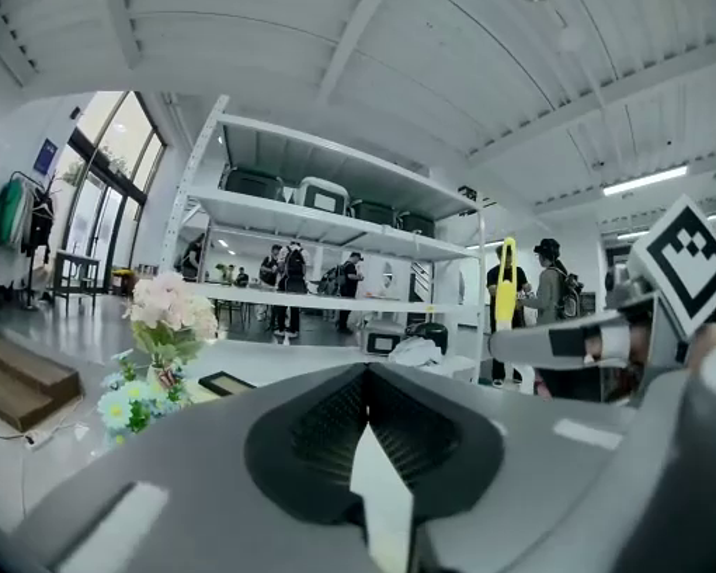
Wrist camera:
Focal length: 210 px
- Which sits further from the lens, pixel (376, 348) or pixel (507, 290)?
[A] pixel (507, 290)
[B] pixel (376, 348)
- [B]
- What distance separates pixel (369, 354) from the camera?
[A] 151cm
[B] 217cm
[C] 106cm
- [A]
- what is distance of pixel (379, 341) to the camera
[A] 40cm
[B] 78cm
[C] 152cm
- [C]
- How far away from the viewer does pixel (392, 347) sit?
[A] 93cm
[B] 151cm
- [B]
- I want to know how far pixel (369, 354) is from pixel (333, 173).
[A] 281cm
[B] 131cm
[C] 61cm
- [B]
